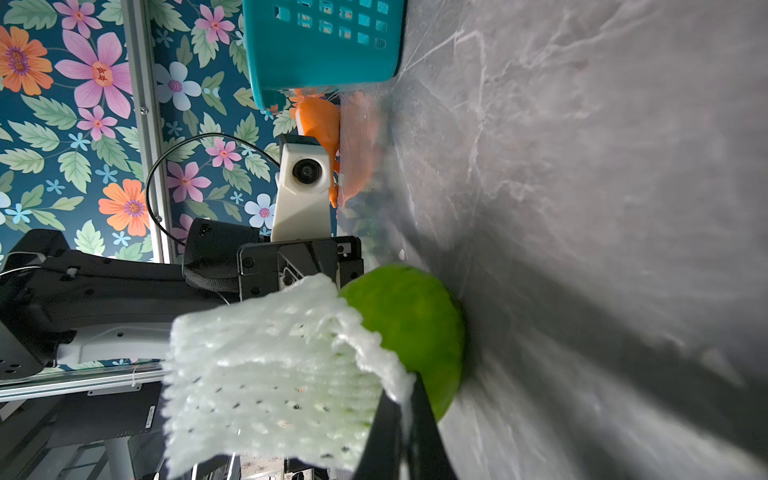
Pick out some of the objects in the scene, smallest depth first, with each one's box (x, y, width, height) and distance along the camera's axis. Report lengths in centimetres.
green round fruit: [340, 264, 125, 156], 11.1 cm
teal plastic basket: [242, 0, 163, 110], 18.1 cm

